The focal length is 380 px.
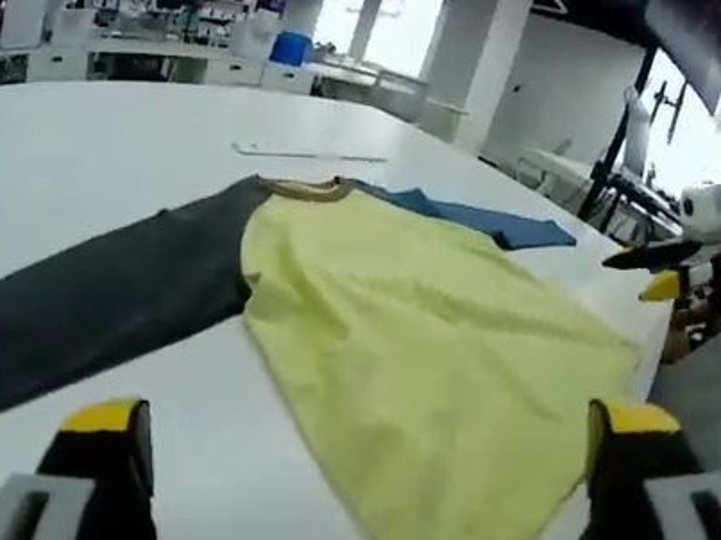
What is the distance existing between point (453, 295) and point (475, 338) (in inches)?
2.06

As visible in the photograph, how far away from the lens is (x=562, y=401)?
0.255 metres

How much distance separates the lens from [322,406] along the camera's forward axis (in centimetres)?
20.1

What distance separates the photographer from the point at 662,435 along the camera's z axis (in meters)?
0.065

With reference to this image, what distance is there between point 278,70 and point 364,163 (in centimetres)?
207.9

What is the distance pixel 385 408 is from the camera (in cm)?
21.2

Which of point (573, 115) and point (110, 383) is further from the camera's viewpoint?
point (573, 115)

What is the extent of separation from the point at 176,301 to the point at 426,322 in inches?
7.45

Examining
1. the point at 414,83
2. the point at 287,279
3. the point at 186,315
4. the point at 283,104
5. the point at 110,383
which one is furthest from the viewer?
the point at 414,83

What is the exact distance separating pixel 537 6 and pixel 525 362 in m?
5.568

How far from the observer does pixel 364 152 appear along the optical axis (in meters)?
0.706

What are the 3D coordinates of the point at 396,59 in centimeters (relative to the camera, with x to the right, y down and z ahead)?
(56.6, -333.4, 530.7)

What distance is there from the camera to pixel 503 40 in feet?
12.161

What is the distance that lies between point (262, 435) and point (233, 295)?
11.1 cm

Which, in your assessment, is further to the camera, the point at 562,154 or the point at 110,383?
the point at 562,154

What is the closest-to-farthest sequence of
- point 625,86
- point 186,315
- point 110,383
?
1. point 110,383
2. point 186,315
3. point 625,86

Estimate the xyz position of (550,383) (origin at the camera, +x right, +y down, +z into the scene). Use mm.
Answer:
(154, 95, 270)

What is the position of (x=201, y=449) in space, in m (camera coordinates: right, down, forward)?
(-0.078, 0.089, 0.157)

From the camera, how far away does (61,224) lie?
25.6 centimetres

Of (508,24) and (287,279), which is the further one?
(508,24)

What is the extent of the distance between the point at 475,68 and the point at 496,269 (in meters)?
4.247

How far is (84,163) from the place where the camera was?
14.24 inches

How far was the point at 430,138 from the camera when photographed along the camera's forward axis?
1074mm
